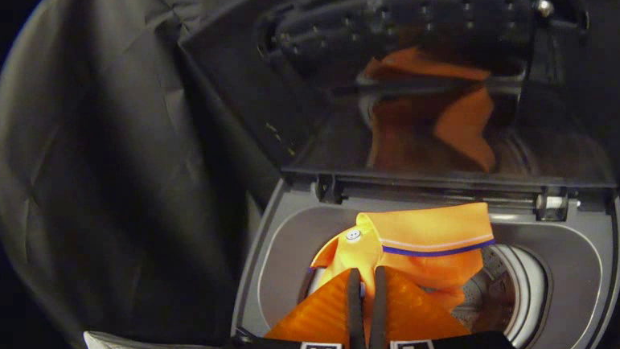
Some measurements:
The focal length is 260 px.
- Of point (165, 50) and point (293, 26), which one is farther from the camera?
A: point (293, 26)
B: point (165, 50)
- B
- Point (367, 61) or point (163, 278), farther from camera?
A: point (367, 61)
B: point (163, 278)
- B
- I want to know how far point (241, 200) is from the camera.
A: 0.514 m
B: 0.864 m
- B
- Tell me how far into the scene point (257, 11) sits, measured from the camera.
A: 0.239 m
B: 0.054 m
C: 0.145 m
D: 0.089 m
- C
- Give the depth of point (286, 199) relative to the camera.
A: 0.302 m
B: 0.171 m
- A
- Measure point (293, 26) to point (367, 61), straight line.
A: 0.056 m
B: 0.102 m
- A
